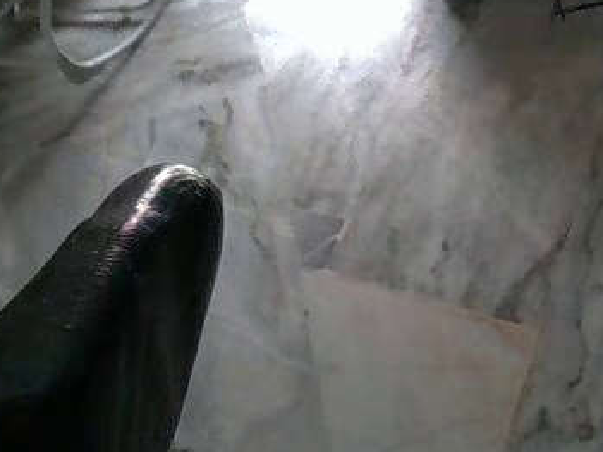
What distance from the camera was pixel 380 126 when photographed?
1.070 m

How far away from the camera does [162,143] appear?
1.166 m

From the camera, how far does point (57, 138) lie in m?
1.243

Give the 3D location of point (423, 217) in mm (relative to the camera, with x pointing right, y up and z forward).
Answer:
(165, 11, 932)

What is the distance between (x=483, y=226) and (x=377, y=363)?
232 millimetres

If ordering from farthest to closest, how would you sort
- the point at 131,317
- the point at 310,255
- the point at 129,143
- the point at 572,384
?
1. the point at 129,143
2. the point at 310,255
3. the point at 572,384
4. the point at 131,317

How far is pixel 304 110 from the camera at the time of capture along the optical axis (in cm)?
113.8

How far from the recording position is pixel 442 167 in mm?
983

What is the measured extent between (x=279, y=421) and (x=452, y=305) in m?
0.240

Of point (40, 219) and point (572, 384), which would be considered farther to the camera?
point (40, 219)

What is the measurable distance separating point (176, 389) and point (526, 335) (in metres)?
0.753

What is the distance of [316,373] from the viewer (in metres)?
0.824

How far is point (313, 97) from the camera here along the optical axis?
115.8 centimetres

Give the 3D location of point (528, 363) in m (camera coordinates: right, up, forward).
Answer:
(0.252, -0.153, 0.763)

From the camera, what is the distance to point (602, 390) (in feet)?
2.367

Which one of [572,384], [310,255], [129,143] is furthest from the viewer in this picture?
[129,143]

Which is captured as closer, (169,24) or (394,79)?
(394,79)

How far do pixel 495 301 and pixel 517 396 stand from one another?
0.121 metres

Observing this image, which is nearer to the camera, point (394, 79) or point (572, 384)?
point (572, 384)

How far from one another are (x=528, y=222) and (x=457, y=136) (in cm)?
19.6

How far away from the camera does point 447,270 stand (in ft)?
2.844

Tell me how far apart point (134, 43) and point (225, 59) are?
22.1 centimetres

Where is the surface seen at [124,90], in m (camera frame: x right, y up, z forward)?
(-0.317, 0.247, 1.296)
